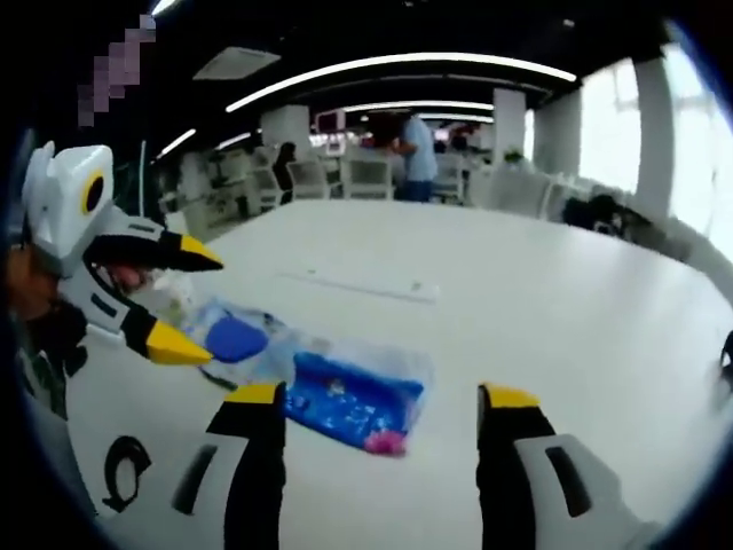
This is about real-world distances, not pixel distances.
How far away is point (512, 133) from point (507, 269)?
5389 millimetres

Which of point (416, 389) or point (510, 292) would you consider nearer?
point (416, 389)

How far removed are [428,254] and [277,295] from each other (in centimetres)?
30.5

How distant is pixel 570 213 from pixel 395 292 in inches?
93.41

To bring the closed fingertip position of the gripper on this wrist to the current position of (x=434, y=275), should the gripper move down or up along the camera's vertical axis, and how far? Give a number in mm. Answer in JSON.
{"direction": "up", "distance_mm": 62}

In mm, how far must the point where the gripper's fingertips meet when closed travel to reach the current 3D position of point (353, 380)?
102

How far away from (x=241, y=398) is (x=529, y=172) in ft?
5.63

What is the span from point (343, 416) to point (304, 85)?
19.090 ft

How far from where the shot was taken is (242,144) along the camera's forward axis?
14.412 feet

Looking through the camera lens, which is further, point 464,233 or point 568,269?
point 464,233

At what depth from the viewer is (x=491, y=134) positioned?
444.0 cm

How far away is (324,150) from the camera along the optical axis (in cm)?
326.7

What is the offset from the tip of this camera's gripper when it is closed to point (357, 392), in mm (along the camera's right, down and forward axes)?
(-29, 52, 85)

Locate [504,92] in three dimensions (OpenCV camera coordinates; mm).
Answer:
(2740, -4022, 3513)

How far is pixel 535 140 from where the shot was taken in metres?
4.16

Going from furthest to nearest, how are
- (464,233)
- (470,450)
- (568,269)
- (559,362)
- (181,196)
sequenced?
(181,196) > (464,233) > (568,269) > (559,362) > (470,450)

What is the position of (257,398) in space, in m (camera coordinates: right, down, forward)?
(-0.050, 0.050, 0.084)

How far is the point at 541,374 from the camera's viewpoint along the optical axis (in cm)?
22.0

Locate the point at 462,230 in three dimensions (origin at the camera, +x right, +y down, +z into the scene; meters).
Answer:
(0.228, -0.129, 0.615)

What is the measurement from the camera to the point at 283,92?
3.89 meters

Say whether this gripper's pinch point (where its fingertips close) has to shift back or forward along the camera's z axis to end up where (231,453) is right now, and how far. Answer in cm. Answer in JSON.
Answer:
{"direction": "back", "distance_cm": 7.7}

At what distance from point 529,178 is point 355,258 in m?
1.43

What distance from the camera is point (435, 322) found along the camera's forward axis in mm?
317

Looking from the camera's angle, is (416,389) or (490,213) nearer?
(416,389)

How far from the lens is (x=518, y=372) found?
229 millimetres

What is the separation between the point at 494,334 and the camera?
0.946 ft

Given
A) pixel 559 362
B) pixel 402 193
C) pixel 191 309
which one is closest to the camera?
pixel 559 362
